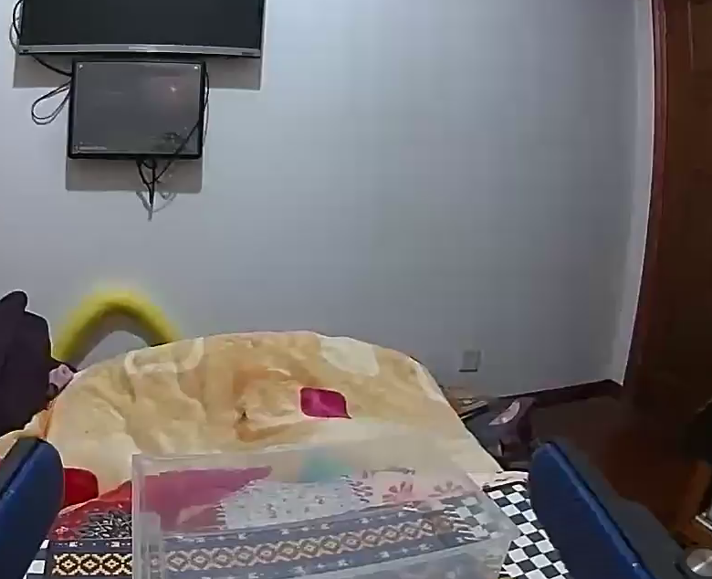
Looking through the camera, the spot at (100, 100) is about 1.41 m away.
The spot at (525, 283) and the spot at (331, 152) are 0.95 m apart.
Seen from the camera, the spot at (492, 146) lies at a depth of 1.99 m.
The estimated depth of the spot at (697, 570) from the camera is 0.07 m.
From the spot at (319, 509) to the spot at (100, 100) it is 1.37 m.
The vector from the spot at (339, 251) to the spot at (492, 146) has a length of 0.70 m.
From where the picture was taken, the spot at (331, 152) is about 1.77 m away.
The z-distance from the camera to the spot at (525, 283) is 2.18 m.
